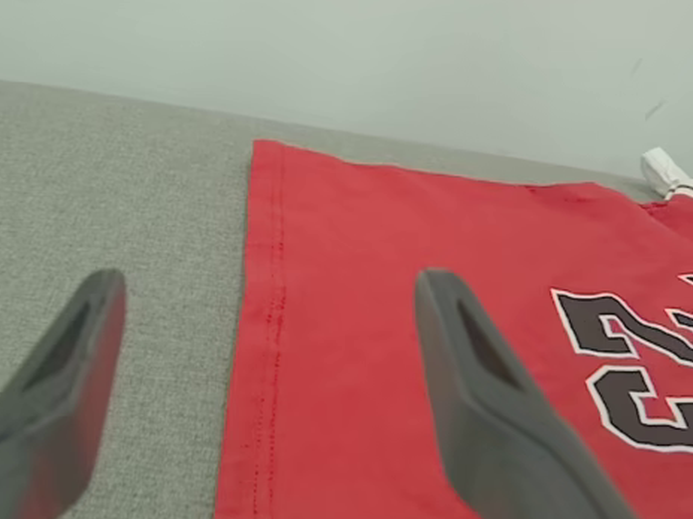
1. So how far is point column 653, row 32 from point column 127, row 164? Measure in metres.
0.455m
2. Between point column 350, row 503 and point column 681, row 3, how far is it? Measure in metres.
0.530m
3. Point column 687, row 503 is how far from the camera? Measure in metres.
0.262m
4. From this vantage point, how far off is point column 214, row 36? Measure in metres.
0.581m
